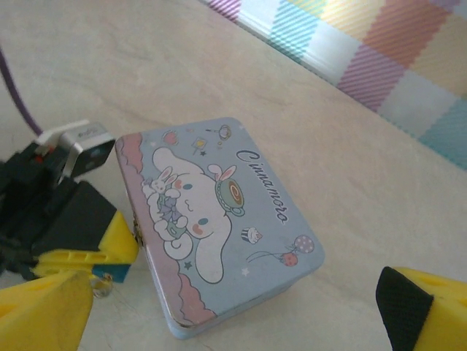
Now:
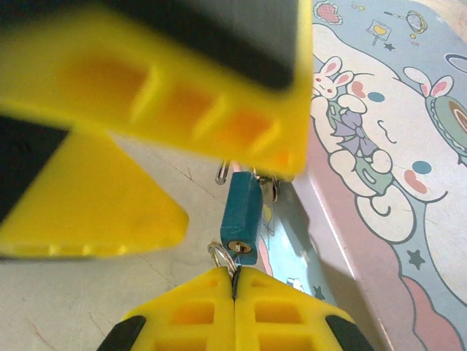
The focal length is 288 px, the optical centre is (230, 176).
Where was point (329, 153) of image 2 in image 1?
[154, 223]
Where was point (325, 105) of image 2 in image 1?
[157, 197]
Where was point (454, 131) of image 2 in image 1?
[227, 199]
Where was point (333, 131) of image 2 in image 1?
[158, 210]
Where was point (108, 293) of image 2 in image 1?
hidden
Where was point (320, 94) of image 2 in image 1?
[156, 191]
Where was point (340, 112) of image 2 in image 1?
[165, 199]
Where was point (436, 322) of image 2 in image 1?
[190, 290]
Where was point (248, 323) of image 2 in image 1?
moved
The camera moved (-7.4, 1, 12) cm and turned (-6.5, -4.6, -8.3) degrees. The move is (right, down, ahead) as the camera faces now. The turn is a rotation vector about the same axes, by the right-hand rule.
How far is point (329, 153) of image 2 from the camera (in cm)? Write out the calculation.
Match in image 1: (154, 223)
Lens distortion: small
Without the rotation = (154, 223) rotated by (6.5, 4.6, 8.3) degrees = (175, 180)
Parallax in x = 175 - 329 = -154 px
Pixels from centre = 175 - 230 = -55 px
Depth = (focal length · move right - pixels from centre · move ahead) / parallax = (288 · (-7.4) - (-55) · 12) / (-154) = (-2131.2 - (-660)) / (-154) = -1471.2 / (-154) = 9.6 cm
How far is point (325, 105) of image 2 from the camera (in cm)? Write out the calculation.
Match in image 1: (157, 197)
Lens distortion: small
Without the rotation = (157, 197) rotated by (6.5, 4.6, 8.3) degrees = (181, 155)
Parallax in x = 181 - 325 = -144 px
Pixels from centre = 181 - 230 = -49 px
Depth = (focal length · move right - pixels from centre · move ahead) / parallax = (288 · (-7.4) - (-49) · 12) / (-144) = (-2131.2 - (-588)) / (-144) = -1543.2 / (-144) = 10.7 cm
